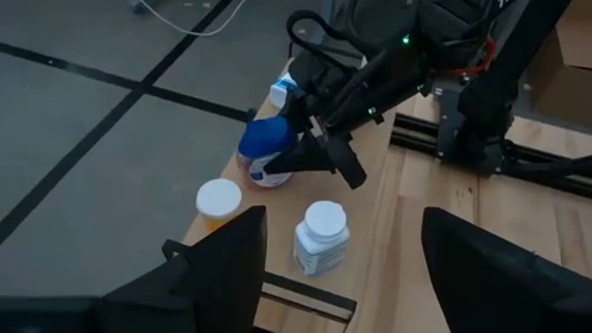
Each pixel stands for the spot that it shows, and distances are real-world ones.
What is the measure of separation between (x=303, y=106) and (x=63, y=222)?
1.46m

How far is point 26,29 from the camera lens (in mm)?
2360

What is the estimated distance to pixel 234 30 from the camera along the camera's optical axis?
2.50 m

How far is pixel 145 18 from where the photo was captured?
99.13 inches

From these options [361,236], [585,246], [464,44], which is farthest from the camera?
[585,246]

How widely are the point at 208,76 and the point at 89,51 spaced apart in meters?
0.72

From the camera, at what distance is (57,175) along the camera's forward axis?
1697mm

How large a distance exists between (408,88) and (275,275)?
0.23 m

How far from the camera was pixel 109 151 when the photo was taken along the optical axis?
1795 millimetres

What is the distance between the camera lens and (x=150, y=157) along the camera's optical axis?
1.79 metres

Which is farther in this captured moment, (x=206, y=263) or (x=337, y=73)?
(x=337, y=73)

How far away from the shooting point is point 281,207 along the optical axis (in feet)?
1.53

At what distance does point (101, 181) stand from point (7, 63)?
1.07m

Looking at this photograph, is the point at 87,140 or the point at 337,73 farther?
the point at 87,140

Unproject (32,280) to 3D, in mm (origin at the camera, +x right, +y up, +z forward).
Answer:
(-925, -399, 1400)

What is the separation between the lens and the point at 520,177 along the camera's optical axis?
0.71m

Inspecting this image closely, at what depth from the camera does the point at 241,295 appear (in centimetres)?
8.0

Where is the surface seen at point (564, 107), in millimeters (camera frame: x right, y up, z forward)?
(1497, 329, 2051)

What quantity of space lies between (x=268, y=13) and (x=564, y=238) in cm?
243.8

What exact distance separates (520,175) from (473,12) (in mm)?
450

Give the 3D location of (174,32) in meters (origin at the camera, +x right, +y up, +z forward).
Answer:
(-0.764, 0.842, 2.444)

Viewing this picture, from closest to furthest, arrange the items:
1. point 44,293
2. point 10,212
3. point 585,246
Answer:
1. point 585,246
2. point 44,293
3. point 10,212

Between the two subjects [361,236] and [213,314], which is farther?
[361,236]
